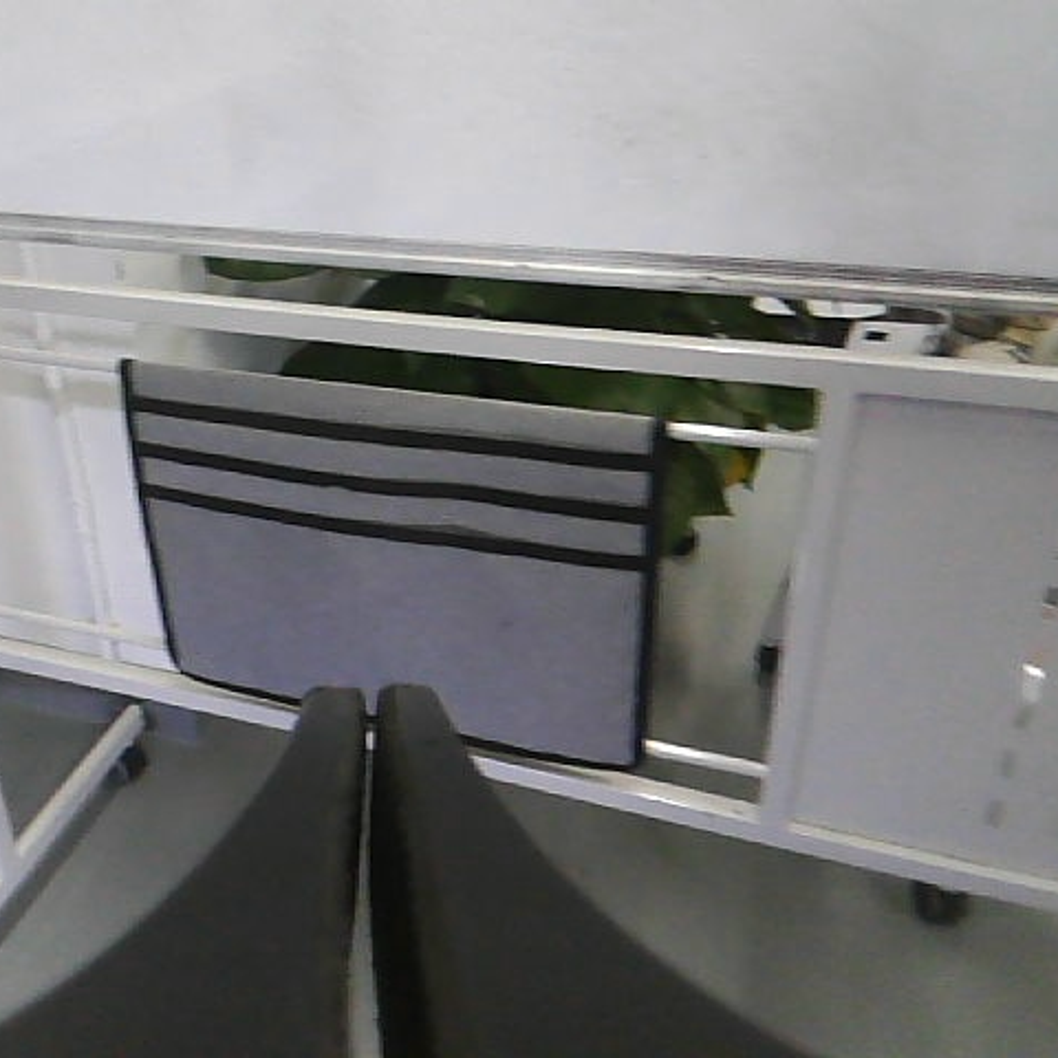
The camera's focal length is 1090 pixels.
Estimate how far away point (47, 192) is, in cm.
79.1
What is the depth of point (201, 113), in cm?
71.6
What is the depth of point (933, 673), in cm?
69.3
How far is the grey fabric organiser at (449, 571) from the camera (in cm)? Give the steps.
True size ~ 40.2 cm
Edges: (149, 538), (653, 594)
Size in pixels = sqrt((653 - 149)**2 + (594 - 538)**2) = 507 px
Distance = focal length * true size / size in pixels = 1090 * 40.2 / 507 = 86.4 cm
